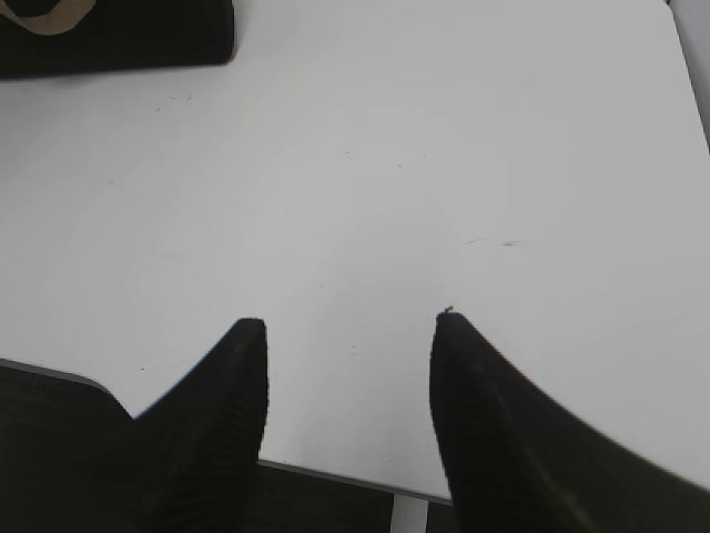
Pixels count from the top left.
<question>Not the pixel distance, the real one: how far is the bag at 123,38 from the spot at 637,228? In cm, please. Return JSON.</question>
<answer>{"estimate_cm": 42.6}</answer>
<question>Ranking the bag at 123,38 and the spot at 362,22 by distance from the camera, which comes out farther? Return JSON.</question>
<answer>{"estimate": "spot at 362,22"}</answer>
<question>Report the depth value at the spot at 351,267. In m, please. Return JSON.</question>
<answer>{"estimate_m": 0.377}</answer>
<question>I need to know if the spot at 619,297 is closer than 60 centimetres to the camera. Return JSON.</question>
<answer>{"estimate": true}</answer>
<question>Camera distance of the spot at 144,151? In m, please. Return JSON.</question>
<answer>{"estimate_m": 0.411}</answer>
